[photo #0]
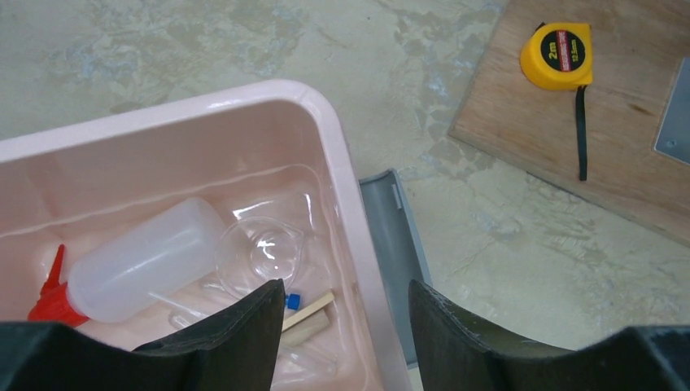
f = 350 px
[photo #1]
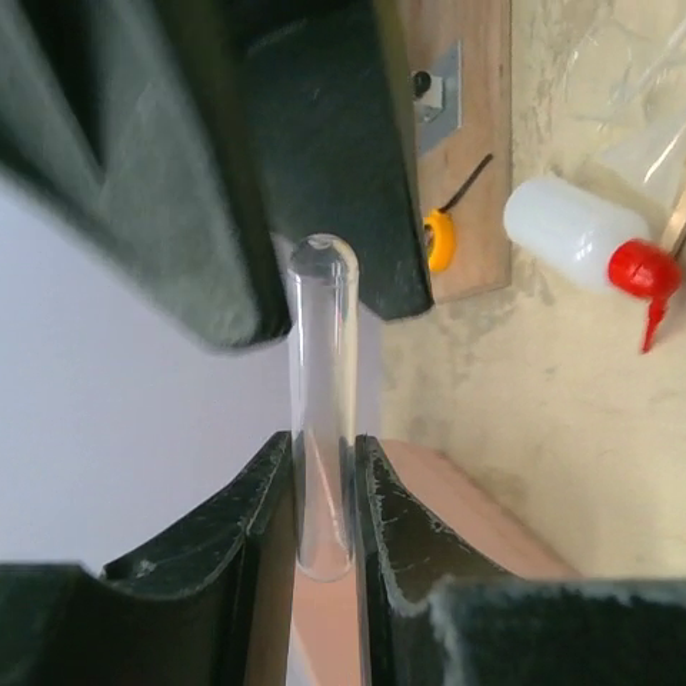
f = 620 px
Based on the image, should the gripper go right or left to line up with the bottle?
Right
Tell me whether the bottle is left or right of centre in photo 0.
Left
